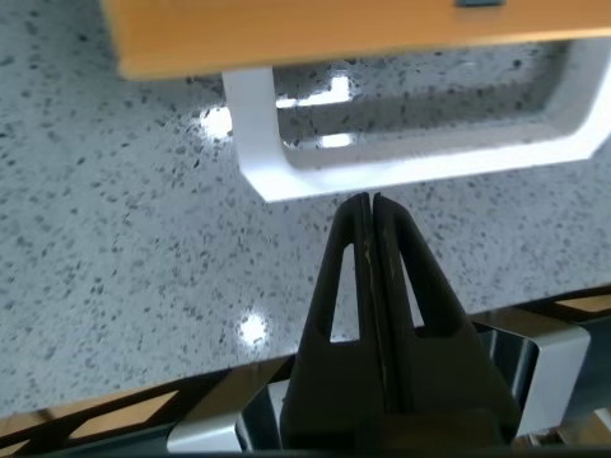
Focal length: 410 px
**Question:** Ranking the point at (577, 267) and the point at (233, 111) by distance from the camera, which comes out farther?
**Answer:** The point at (577, 267)

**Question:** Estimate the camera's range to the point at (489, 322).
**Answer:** 36 cm

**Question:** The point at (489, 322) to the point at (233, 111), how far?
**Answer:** 32 cm

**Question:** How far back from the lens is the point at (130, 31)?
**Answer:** 9 cm

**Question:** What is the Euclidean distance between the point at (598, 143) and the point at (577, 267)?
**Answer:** 13 cm

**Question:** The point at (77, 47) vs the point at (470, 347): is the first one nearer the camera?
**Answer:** No

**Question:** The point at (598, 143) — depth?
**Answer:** 15 cm

